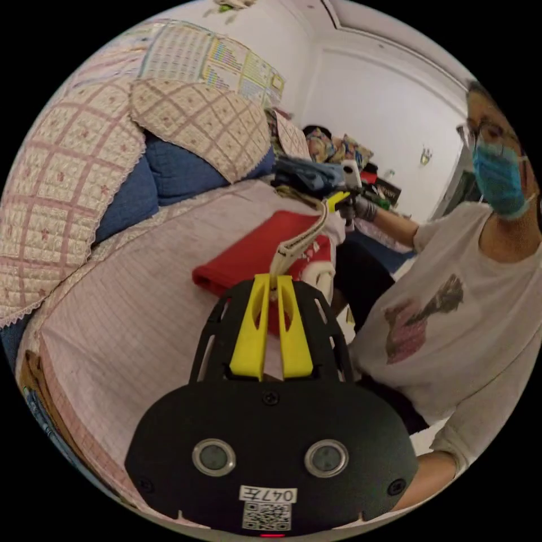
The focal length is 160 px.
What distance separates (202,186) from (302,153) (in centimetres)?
155.5

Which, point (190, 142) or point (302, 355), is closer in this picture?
point (302, 355)

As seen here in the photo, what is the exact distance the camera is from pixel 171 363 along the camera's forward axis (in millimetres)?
222

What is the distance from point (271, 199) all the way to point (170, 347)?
0.848 meters

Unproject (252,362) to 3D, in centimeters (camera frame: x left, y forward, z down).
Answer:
(0.9, 6.4, 3.9)

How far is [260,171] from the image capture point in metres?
1.022

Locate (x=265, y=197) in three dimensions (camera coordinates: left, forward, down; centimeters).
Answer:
(4.5, 83.3, -43.0)

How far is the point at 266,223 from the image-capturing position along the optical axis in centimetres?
58.9

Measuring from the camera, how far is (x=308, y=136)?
1825 millimetres

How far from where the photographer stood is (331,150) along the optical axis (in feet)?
5.903

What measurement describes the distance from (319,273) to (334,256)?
19.5 centimetres

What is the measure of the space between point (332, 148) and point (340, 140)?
0.653ft

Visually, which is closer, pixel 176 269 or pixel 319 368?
pixel 319 368

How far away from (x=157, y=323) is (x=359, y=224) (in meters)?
1.557

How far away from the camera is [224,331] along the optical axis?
3.04 inches

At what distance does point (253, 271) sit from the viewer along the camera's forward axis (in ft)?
1.288

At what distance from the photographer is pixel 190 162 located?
55.9 cm

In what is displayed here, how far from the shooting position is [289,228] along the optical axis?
1.865 ft

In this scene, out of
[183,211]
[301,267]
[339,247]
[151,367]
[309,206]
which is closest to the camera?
[151,367]

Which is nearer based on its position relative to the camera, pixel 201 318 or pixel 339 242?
pixel 201 318

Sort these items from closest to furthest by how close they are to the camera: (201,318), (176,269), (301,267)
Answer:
(201,318)
(176,269)
(301,267)

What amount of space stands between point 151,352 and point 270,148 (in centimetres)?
146.7

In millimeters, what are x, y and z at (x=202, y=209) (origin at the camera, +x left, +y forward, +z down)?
(296, 595, -271)
